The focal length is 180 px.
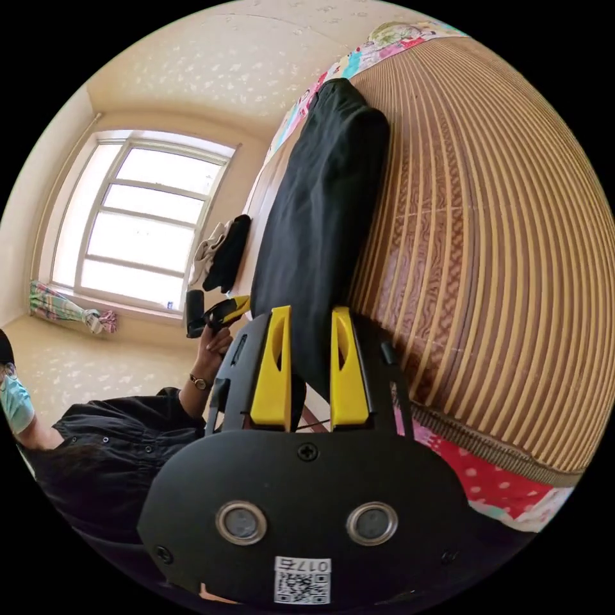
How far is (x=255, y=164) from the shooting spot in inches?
53.52

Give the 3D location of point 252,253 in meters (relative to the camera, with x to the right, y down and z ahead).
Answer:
(-0.199, -0.213, 0.605)

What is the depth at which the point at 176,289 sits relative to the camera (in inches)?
61.74

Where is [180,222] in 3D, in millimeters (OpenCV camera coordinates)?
(-1243, -876, 1355)

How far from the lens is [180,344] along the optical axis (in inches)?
64.03

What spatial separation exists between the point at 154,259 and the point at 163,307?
0.504m

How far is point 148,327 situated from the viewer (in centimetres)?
142.3

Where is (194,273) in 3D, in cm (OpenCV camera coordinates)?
(-52.9, -18.4, 72.6)

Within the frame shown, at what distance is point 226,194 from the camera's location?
1.363 meters

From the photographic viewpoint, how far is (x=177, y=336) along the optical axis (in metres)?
1.598

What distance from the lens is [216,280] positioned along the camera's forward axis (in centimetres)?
77.9

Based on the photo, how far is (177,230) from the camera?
4.543 ft

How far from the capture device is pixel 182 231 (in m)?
1.406

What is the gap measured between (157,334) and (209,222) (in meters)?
1.243

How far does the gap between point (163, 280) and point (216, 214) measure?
2.847 feet
